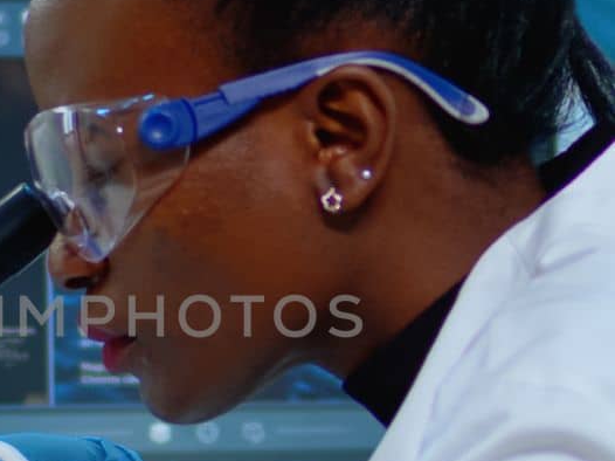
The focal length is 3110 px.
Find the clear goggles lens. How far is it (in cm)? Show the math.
Position in the image: (98, 170)
Endpoints: (85, 103), (112, 250)
Apparent size = sqrt((112 - 85)^2 + (250 - 103)^2) = 149 px
Physical size: about 6.4 cm
Distance = focal length * physical size / apparent size = 3110 * 6.4 / 149 = 133.6 cm
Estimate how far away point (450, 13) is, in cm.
128.3
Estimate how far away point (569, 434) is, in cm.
110.9
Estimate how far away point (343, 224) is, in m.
1.289
